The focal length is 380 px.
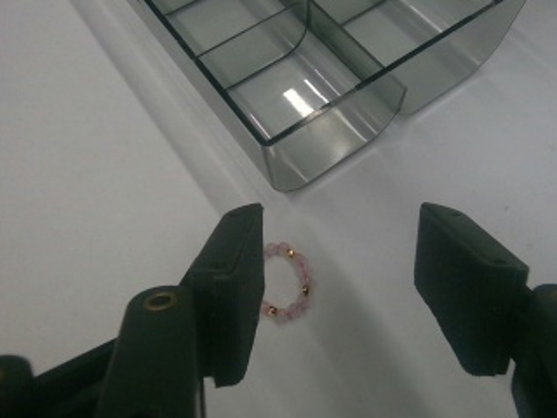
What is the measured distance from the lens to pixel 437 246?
8.0 cm

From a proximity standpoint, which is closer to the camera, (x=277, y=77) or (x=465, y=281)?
(x=465, y=281)

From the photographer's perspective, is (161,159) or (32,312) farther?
(161,159)

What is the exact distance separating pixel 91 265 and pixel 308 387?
93mm

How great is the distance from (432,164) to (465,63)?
4.4 centimetres

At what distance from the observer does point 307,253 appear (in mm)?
144

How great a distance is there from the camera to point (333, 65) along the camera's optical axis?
0.559 feet

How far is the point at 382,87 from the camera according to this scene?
12.4 centimetres

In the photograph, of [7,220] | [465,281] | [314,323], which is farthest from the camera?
[7,220]

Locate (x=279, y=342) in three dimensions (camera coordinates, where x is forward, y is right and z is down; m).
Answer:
(0.133, 0.000, 0.047)

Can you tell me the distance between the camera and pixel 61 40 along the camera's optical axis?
195mm

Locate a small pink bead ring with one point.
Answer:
(286, 284)

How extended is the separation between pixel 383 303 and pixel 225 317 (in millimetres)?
85

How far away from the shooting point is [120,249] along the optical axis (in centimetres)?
15.0

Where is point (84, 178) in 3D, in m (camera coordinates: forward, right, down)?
(0.163, -0.081, -0.013)

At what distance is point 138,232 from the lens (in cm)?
15.2

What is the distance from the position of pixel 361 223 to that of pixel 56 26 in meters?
0.18

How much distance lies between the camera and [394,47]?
0.18 metres
